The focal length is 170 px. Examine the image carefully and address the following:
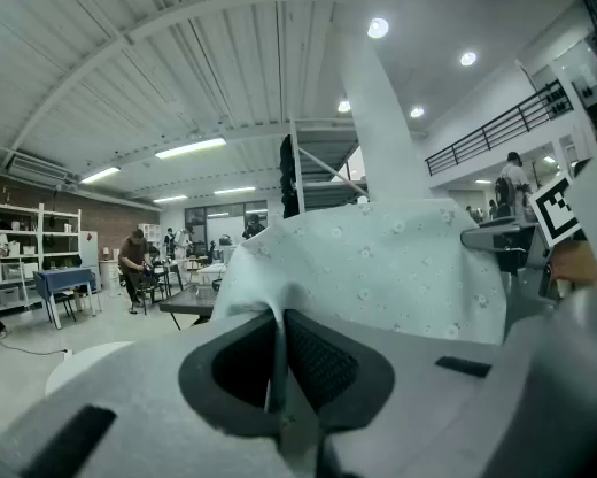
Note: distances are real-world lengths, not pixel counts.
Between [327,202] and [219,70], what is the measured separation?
1.887 metres

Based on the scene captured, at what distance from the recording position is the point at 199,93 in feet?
4.851

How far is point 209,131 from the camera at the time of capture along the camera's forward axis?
229.2cm

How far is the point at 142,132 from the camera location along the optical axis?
5.936ft

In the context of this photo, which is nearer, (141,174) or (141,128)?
(141,128)

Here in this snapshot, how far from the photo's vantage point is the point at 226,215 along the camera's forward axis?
5.003 m

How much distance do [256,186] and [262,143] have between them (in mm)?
1846

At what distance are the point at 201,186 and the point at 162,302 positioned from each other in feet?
13.598

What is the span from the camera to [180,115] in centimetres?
175.4

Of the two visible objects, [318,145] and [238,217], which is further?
[238,217]

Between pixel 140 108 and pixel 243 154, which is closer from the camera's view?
pixel 140 108

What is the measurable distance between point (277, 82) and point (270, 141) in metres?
1.439

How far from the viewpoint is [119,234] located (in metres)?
3.768

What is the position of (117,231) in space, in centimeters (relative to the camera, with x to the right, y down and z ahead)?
(-550.3, -12.8, 370.0)

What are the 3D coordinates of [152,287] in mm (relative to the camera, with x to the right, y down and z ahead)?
(-2476, 892, 2343)

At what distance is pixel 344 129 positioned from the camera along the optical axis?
1.132m

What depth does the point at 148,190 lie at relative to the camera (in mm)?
4105

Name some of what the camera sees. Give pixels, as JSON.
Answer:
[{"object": "pale flowered tablecloth", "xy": [394, 267]}]
